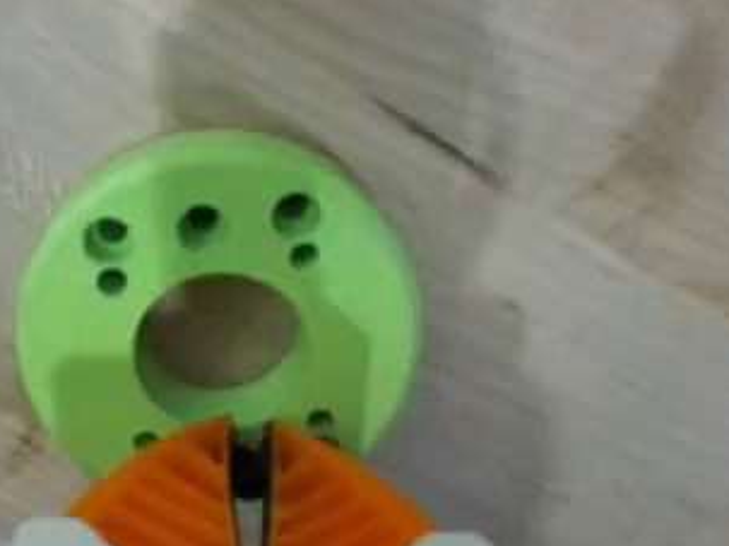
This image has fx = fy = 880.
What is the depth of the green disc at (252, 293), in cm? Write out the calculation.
True span ≈ 8.4 cm
Endpoints: (17, 313), (415, 280)
Span in pixels = √((415 - 17)² + (313 - 280)²) = 399 px
Distance from the camera = focal length · true span / span in pixels = 880 · 8.4 / 399 = 18.5 cm
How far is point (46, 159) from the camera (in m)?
0.189
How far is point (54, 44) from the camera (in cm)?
17.8
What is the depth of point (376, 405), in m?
0.198
